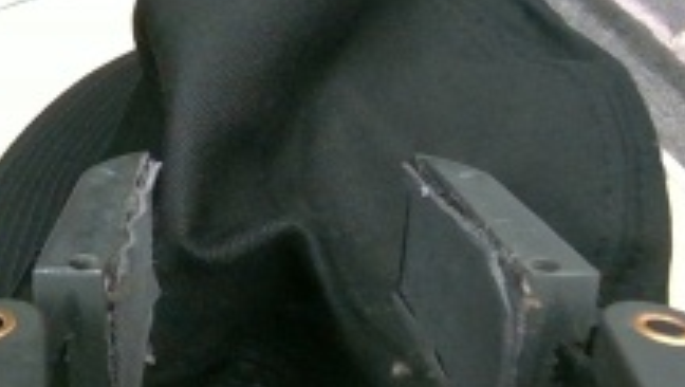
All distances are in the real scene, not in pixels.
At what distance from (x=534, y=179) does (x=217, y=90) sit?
81 mm

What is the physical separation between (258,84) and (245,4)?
0.71 inches

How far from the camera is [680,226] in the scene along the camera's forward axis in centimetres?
50.8

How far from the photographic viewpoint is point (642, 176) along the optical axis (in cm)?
17.7

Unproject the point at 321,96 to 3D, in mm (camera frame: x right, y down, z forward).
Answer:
(-6, -23, 166)

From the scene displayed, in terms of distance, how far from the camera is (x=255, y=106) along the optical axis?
0.14m

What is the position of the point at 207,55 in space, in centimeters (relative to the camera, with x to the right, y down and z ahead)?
(-2.7, -2.8, 13.6)

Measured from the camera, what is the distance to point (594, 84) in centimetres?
19.0

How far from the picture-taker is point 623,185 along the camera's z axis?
0.574 ft

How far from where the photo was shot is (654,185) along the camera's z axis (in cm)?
17.7

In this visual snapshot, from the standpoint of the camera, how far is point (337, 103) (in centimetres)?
16.8

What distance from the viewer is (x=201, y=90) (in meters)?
0.13

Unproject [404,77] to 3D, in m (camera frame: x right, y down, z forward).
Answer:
(0.015, -0.030, 0.180)

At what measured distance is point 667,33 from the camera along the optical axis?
1.50 meters

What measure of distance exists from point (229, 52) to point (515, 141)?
0.08 m
